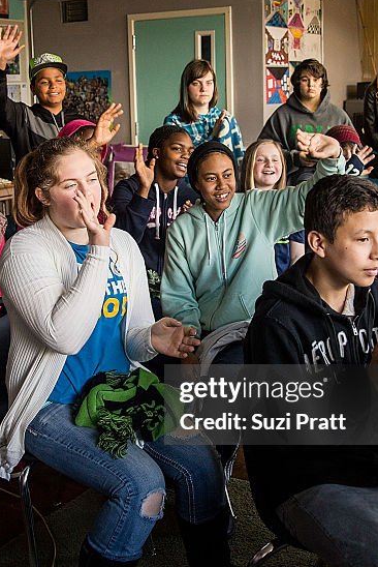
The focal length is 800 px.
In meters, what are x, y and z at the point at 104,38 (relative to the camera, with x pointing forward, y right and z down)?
(7.31, -0.78, -2.25)

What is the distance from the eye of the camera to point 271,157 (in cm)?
317

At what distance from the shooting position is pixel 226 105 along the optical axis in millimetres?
6978

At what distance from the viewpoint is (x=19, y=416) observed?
195 centimetres

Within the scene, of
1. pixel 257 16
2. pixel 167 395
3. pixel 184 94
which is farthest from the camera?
pixel 257 16

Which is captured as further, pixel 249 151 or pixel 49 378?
pixel 249 151

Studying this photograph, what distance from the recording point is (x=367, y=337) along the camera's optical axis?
1.77m

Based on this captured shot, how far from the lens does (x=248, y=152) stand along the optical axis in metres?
3.26

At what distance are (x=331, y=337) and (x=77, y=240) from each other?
730 millimetres

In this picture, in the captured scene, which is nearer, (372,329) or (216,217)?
(372,329)

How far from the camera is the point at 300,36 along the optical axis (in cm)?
724

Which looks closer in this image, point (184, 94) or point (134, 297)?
point (134, 297)

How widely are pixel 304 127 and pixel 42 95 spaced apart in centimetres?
137

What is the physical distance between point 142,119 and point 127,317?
17.5 ft

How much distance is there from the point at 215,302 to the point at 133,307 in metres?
0.41

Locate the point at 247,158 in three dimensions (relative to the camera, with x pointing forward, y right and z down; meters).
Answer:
(3.23, 0.24, -0.51)

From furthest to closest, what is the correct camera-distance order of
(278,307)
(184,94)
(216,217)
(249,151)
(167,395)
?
(184,94)
(249,151)
(216,217)
(167,395)
(278,307)

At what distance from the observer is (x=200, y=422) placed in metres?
2.14

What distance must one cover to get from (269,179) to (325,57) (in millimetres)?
4968

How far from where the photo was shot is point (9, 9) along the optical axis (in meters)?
7.34

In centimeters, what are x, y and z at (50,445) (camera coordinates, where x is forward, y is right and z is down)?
(192, -32, 38)

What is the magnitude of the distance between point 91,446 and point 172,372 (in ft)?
1.69

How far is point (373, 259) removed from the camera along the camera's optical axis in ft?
5.77
